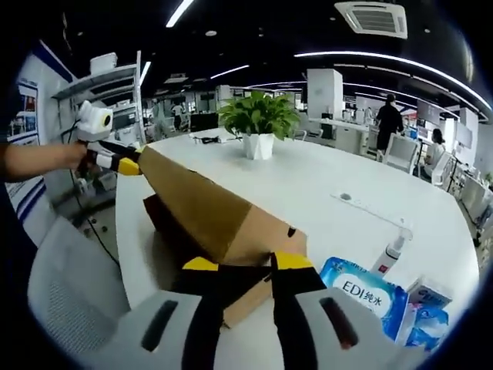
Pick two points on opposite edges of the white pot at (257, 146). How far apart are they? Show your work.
Real size ≈ 13.6 cm
Edge pixels: (243, 146), (272, 146)
Size in pixels = 272 - 243 = 29 px
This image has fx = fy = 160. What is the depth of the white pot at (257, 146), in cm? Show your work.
Depth = focal length × real size / size in pixels = 160 × 13.6 / 29 = 75.0 cm
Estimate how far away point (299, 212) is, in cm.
40.0
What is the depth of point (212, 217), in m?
0.100
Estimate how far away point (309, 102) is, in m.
4.843
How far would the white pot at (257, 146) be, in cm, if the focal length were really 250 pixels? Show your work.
Depth = focal length × real size / size in pixels = 250 × 13.6 / 29 = 117.2 cm
